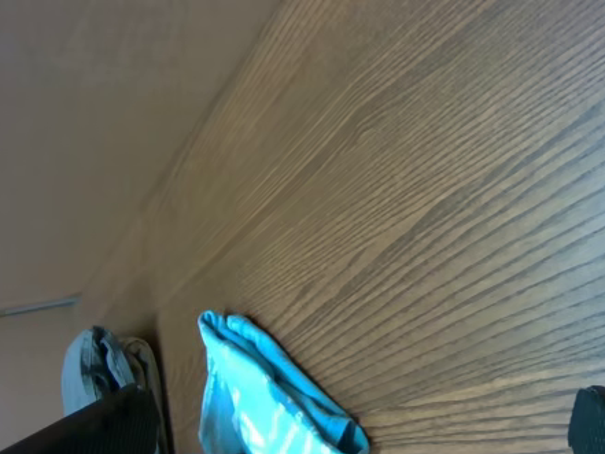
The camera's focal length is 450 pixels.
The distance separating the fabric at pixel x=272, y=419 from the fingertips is 34 cm.
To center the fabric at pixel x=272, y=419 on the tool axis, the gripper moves 8 cm left and 24 cm down.
